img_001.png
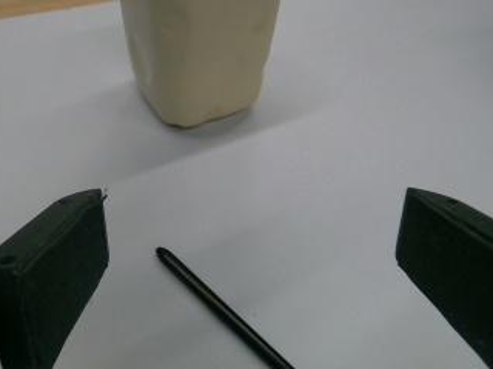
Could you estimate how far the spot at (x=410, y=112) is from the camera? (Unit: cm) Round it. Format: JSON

{"estimate_cm": 28}

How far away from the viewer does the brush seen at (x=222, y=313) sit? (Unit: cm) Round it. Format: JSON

{"estimate_cm": 16}

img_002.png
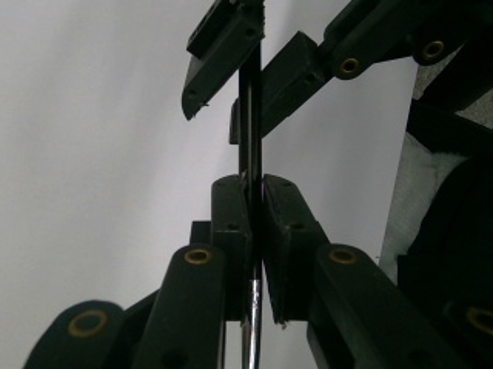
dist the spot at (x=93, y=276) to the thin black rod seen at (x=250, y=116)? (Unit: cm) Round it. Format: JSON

{"estimate_cm": 14}

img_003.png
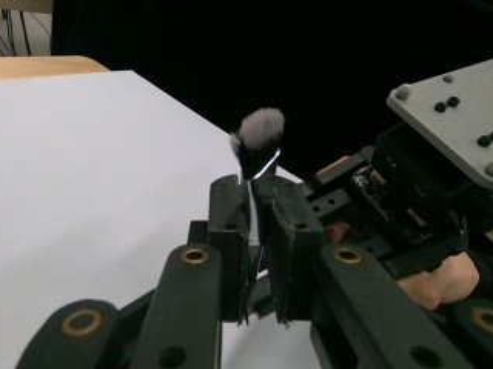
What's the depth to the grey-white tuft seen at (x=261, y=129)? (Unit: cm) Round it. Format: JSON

{"estimate_cm": 8}

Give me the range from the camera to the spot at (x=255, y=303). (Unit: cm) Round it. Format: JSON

{"estimate_cm": 15}

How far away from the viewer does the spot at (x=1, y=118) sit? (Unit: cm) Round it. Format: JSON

{"estimate_cm": 32}

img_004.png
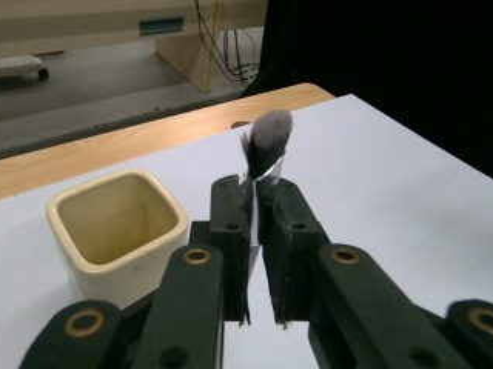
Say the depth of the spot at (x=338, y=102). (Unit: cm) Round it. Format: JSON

{"estimate_cm": 64}

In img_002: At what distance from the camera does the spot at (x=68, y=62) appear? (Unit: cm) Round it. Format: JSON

{"estimate_cm": 20}

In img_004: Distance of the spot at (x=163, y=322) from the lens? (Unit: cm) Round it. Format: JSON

{"estimate_cm": 5}

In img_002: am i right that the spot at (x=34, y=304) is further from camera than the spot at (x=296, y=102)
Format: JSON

{"estimate": true}

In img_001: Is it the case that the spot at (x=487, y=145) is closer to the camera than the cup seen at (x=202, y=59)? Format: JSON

{"estimate": false}

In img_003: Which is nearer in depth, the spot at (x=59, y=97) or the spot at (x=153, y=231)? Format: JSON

{"estimate": "spot at (x=153, y=231)"}

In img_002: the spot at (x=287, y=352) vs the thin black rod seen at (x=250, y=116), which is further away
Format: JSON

{"estimate": "spot at (x=287, y=352)"}

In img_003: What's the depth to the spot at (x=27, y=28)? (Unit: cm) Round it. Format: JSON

{"estimate_cm": 153}

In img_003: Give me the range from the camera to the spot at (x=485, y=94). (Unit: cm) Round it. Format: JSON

{"estimate_cm": 15}

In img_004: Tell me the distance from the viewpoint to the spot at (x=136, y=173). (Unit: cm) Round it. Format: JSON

{"estimate_cm": 26}

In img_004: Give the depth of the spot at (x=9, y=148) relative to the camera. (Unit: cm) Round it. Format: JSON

{"estimate_cm": 122}

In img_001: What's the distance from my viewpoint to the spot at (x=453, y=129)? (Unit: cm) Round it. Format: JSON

{"estimate_cm": 28}

